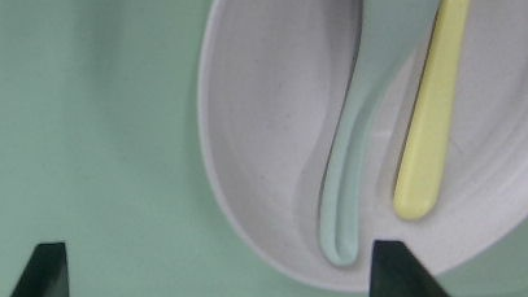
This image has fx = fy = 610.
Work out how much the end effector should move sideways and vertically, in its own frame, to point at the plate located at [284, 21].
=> Move 2.7 cm right and 6.0 cm up.
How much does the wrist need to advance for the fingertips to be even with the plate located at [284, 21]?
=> Around 7.9 cm forward.
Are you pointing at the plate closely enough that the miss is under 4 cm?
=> nope
